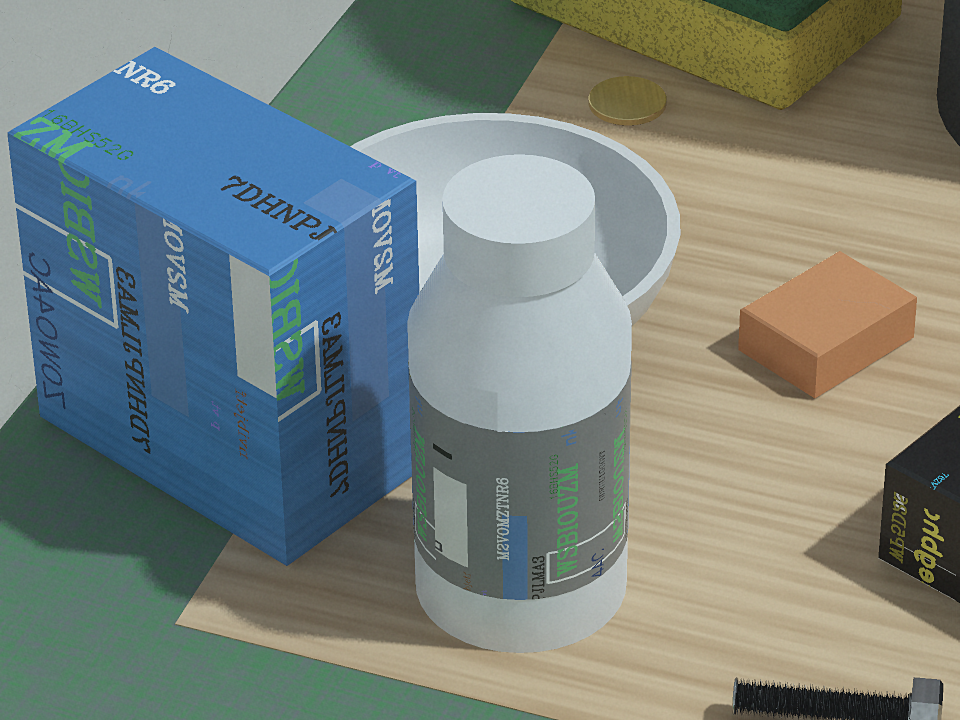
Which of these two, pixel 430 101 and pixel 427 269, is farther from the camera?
pixel 430 101

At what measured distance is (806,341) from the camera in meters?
0.79

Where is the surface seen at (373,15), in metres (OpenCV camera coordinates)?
(-0.028, -0.091, 0.926)

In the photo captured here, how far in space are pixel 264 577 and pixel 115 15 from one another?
188.2 centimetres

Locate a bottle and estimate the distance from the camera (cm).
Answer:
(520, 413), 69.2 cm

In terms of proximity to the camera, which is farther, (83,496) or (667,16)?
(667,16)

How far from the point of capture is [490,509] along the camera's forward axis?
708 mm

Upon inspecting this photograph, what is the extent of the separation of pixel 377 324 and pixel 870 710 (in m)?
0.13

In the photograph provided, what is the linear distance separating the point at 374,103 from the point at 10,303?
1455mm

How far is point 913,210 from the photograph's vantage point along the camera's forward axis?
0.85 metres

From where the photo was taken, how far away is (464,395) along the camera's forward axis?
69.3 centimetres

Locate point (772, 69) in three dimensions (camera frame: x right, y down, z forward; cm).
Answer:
(7.4, -7.3, 88.0)

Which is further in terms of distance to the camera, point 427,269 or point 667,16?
point 667,16

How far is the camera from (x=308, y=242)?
28.03 inches

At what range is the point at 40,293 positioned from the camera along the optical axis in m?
0.77

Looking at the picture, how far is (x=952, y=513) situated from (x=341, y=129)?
22.4 centimetres

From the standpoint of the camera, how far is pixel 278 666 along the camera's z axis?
0.73 metres

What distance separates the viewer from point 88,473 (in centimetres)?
78.0

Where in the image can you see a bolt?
(840,703)
